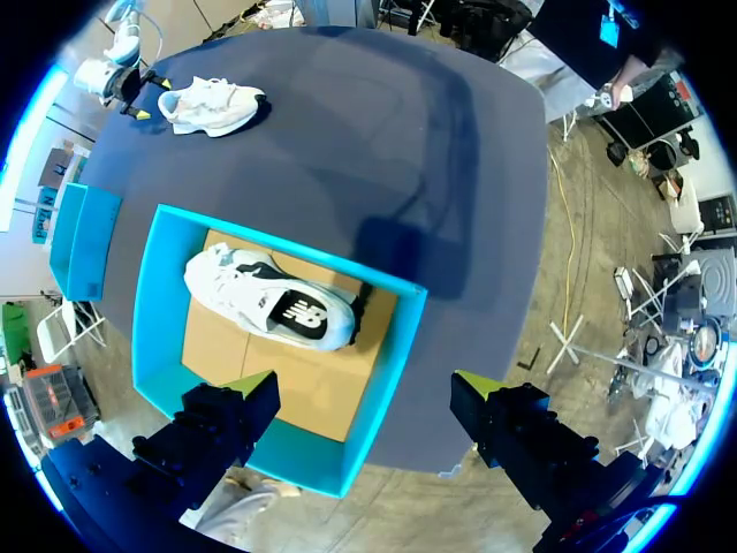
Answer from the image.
<question>State how much farther from the camera pixel 560,234 is than pixel 453,462. A rough figure will do.</question>
<answer>Approximately 791 millimeters.</answer>
<question>State how much farther from the camera pixel 548,221 is than pixel 430,272. A rough figure will do.</question>
<answer>Approximately 789 millimeters.</answer>
<question>what is distance of pixel 538,347 to the camera
A rough figure will do.</question>
<answer>Approximately 1156 millimeters.</answer>
<question>More than 640 millimeters between the camera and pixel 564,332?</question>
<answer>Yep.</answer>
<question>From the camera, how far is pixel 498,471? A rough figure will do.</question>
<answer>Approximately 1159 millimeters.</answer>
